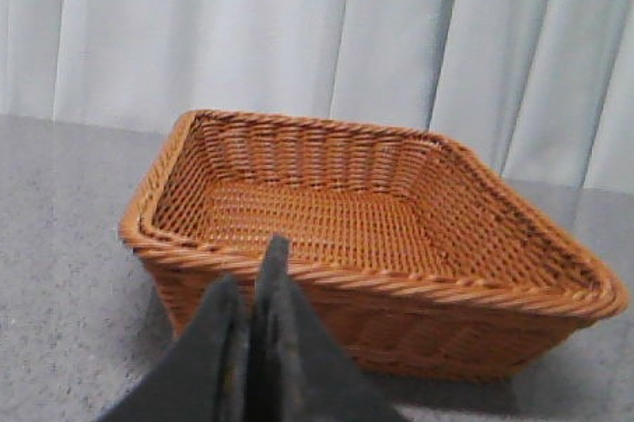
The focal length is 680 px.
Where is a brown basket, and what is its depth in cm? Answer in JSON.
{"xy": [416, 255], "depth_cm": 48.4}
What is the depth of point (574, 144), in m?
0.804
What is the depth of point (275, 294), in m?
0.113
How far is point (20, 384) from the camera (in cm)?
30.6
